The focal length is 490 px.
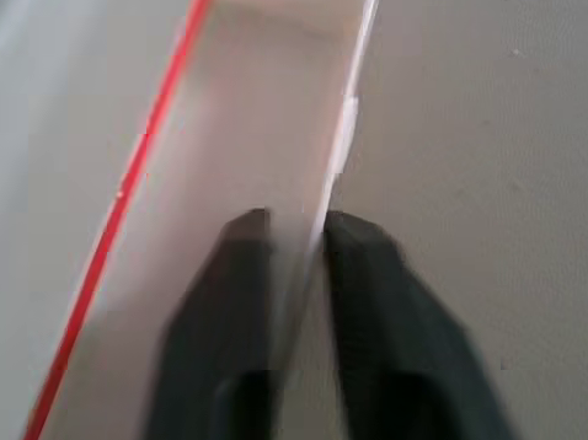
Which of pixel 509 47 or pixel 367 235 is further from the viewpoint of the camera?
pixel 509 47

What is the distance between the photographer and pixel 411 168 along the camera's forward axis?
10.8cm

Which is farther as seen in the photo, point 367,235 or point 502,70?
point 502,70

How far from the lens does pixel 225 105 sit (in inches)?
4.45

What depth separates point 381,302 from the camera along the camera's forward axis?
0.071 m

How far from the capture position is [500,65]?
0.119 meters

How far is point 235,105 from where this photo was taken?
11.3 cm

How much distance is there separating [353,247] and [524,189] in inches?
2.03

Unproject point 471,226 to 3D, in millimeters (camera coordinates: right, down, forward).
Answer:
(38, 1, 107)

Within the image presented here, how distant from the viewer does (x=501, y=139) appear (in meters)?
0.114

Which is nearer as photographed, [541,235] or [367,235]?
[367,235]

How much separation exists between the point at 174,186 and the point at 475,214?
66 mm

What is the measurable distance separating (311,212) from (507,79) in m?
0.060

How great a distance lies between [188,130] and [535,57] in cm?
8.7

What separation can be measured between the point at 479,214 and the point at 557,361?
3.3 cm

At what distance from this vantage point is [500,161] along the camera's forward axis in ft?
0.368

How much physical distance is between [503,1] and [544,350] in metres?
0.086

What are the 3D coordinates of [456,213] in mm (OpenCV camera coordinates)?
(35, -2, 107)

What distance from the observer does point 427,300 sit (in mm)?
75

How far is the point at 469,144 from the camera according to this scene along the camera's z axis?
11.3 cm

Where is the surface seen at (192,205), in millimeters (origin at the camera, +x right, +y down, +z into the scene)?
(-22, -3, 105)
